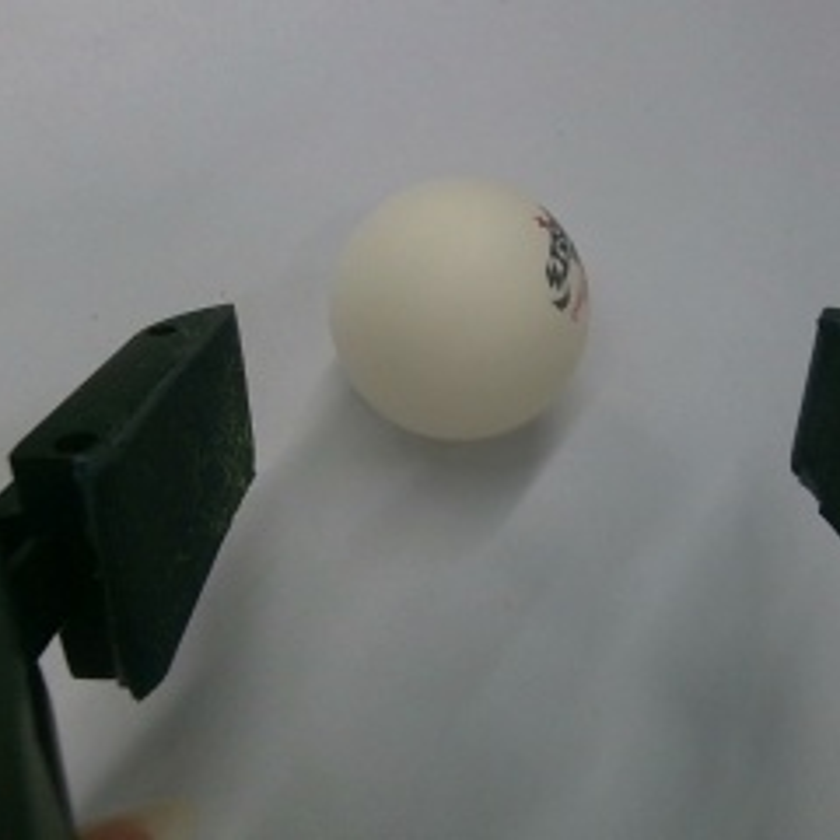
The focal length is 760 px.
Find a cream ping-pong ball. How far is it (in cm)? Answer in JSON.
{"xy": [463, 285], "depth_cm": 10.1}
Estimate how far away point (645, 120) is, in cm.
17.8
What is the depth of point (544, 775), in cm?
10.8
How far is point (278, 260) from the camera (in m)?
0.14
